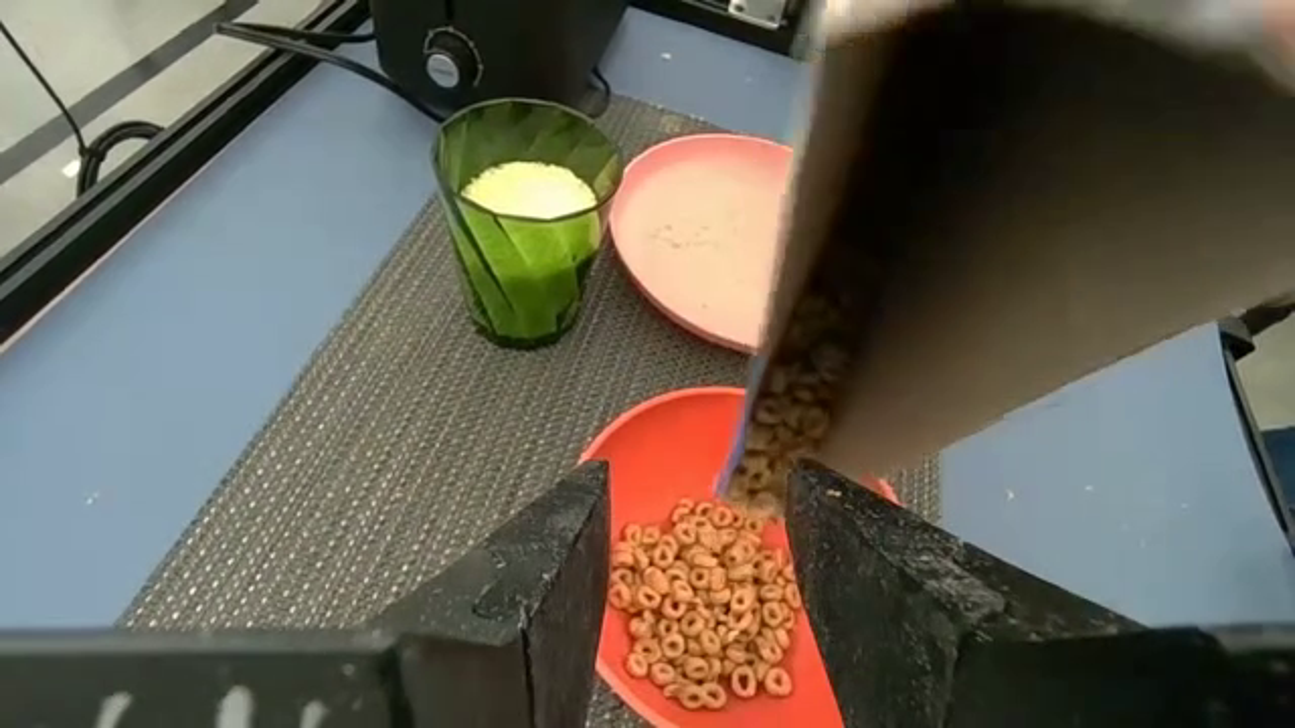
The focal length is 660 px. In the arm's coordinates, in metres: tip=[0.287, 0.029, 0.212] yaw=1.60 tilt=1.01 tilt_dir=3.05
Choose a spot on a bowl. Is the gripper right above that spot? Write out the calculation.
Bowl: pixel (662, 445)
Going straight down, the gripper lands at: (584, 713)
Gap right in the image ≈ 0.026 m
Gap up in the image ≈ 0.106 m
Image right, in the arm's axes = (cos(yaw), sin(yaw)) = (cos(1.60), sin(1.60)) = (-0.029, 1.000)
Image up, in the arm's axes = (-sin(yaw), cos(yaw)) = (-1.000, -0.029)
Move = gap right × image right + gap up × image up = 0.026 × (-0.029, 1.000) + 0.106 × (-1.000, -0.029) = (-0.107, 0.023) m
New position = tip + move = (0.287, 0.029) + (-0.107, 0.023) = (0.180, 0.052) m
Distance to move = √((-0.107)² + 0.023²) = 0.109 m
Lined up (within 0.02 m)? 0.109 ≥ 0.02, so no
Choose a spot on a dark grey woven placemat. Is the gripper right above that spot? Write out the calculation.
Dark grey woven placemat: pixel (429, 425)
Going straight down, the gripper lands at: (584, 713)
Gap right in the image ≈ -0.088 m
Gap up in the image ≈ 0.131 m
Image right, in the arm's axes = (cos(yaw), sin(yaw)) = (cos(1.60), sin(1.60)) = (-0.029, 1.000)
Image up, in the arm's axes = (-sin(yaw), cos(yaw)) = (-1.000, -0.029)
Move = gap right × image right + gap up × image up = -0.088 × (-0.029, 1.000) + 0.131 × (-1.000, -0.029) = (-0.128, -0.092) m
New position = tip + move = (0.287, 0.029) + (-0.128, -0.092) = (0.159, -0.063) m
Distance to move = √((-0.128)² + (-0.092)²) = 0.158 m
Lined up (within 0.02 m)? 0.158 ≥ 0.02, so no
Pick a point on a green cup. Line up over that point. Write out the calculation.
Green cup: pixel (523, 253)
Going straight down, the gripper lands at: (584, 713)
Gap right in the image ≈ -0.048 m
Gap up in the image ≈ 0.175 m
Image right, in the arm's axes = (cos(yaw), sin(yaw)) = (cos(1.60), sin(1.60)) = (-0.029, 1.000)
Image up, in the arm's axes = (-sin(yaw), cos(yaw)) = (-1.000, -0.029)
Move = gap right × image right + gap up × image up = -0.048 × (-0.029, 1.000) + 0.175 × (-1.000, -0.029) = (-0.174, -0.053) m
New position = tip + move = (0.287, 0.029) + (-0.174, -0.053) = (0.113, -0.024) m
Distance to move = √((-0.174)² + (-0.053)²) = 0.182 m
Lined up already (within 0.02 m)? 0.182 ≥ 0.02, so no
